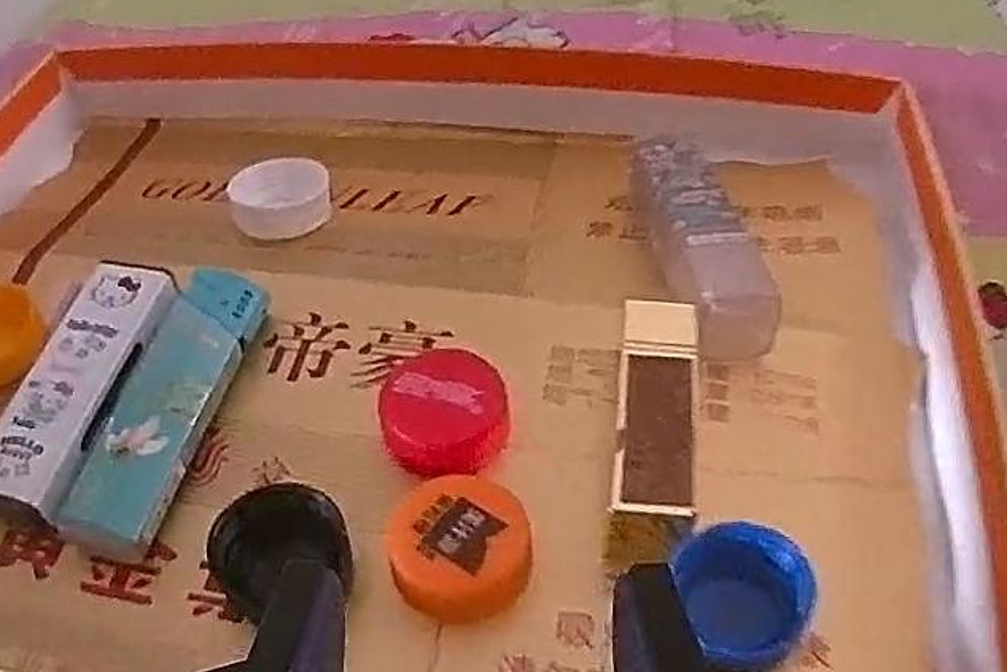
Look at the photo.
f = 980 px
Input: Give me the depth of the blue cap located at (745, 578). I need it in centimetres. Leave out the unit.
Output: 19.6
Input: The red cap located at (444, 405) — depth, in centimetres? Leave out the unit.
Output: 22.0
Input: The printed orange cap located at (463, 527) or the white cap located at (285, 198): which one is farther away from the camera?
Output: white cap
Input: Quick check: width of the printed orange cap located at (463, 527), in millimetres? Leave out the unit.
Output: 29
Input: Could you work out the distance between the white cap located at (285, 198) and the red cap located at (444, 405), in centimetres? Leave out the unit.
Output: 9.8
